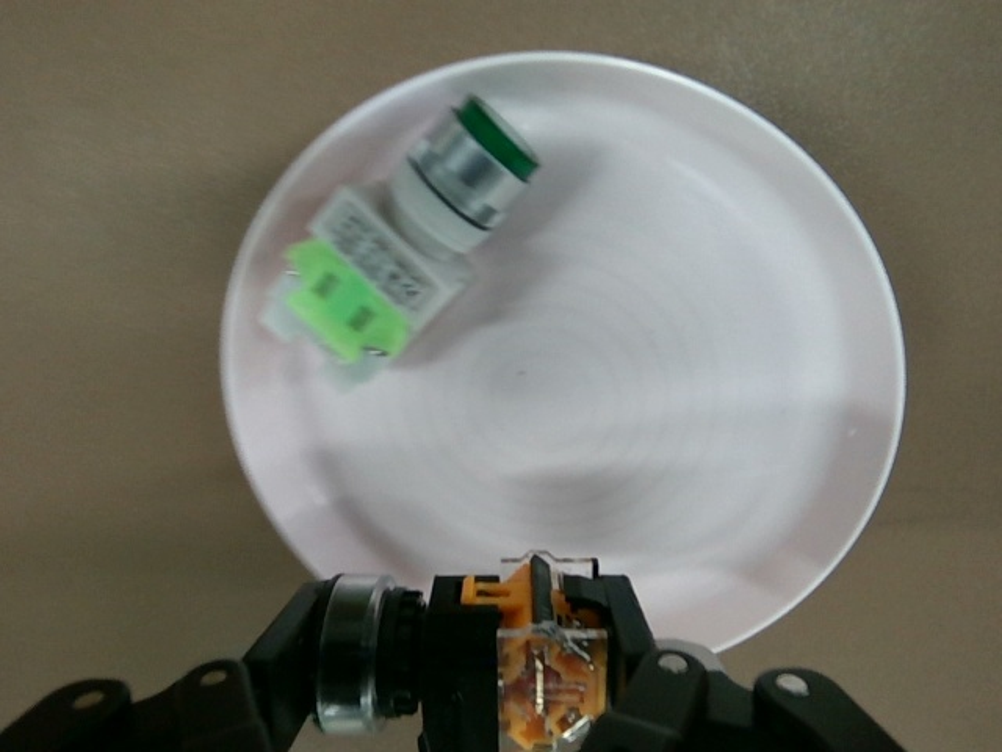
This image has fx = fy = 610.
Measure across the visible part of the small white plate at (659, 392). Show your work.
Physical span ≈ 17.5 cm
Opposite edges: (233, 273), (903, 397)
Span in the image = √((903 - 233)² + (397 - 273)²) = 681 px
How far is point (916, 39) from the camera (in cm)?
13.8
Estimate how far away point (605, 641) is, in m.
0.130
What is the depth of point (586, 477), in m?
0.191
